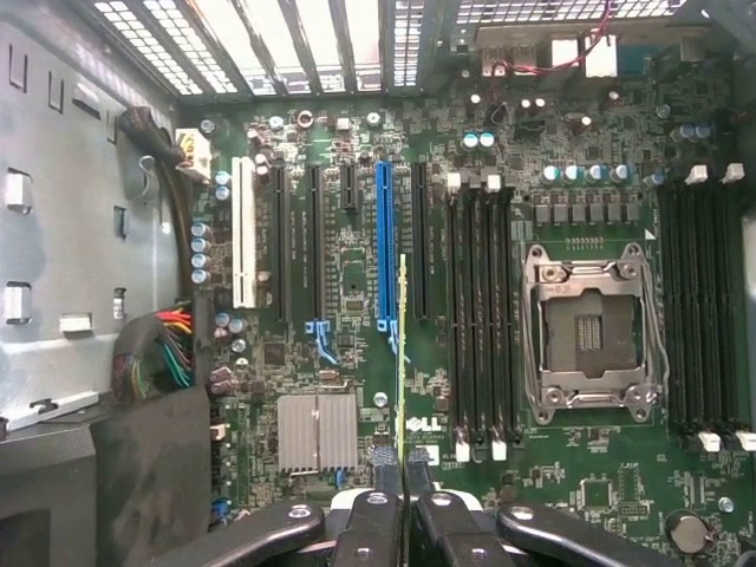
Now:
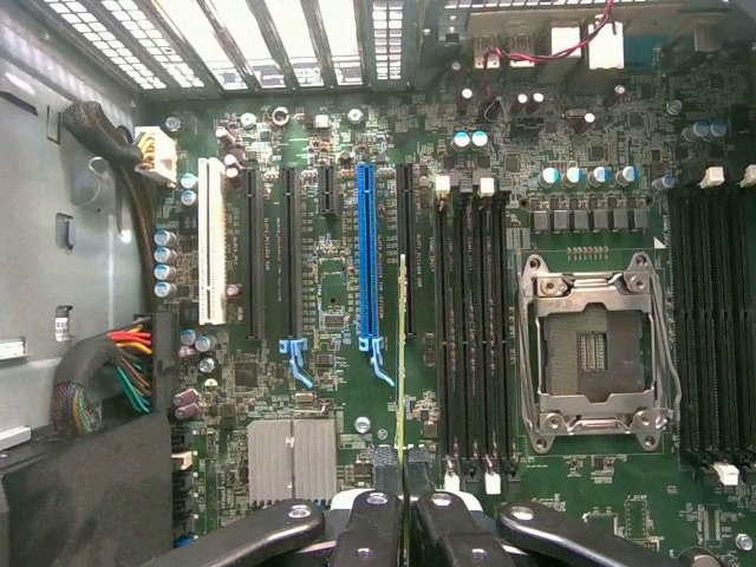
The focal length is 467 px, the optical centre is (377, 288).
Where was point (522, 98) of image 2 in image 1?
[525, 103]
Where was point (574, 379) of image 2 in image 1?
[573, 358]
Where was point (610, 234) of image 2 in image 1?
[605, 226]
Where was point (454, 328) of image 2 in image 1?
[463, 312]
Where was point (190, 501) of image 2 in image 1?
[224, 469]
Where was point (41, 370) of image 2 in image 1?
[104, 343]
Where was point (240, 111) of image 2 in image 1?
[268, 114]
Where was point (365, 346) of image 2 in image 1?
[383, 327]
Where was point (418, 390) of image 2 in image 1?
[431, 368]
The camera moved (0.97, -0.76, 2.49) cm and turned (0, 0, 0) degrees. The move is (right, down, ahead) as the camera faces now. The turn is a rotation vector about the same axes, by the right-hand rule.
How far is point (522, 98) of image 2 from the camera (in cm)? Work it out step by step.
Match in image 1: (525, 103)
Lens distortion: small
Corrected for the turn = (525, 103) rotated by (0, 0, 0) degrees = (525, 103)
Shift in y = 103 − 98 = 5 px, too small to triangulate
Depth by eye ≈ 23.7 cm
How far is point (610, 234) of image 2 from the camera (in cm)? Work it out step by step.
Match in image 1: (605, 226)
Lens distortion: small
Corrected for the turn = (605, 226) rotated by (0, 0, 0) degrees = (605, 226)
Shift in y = 226 − 234 = -8 px, too small to triangulate
Depth by eye ≈ 24.6 cm
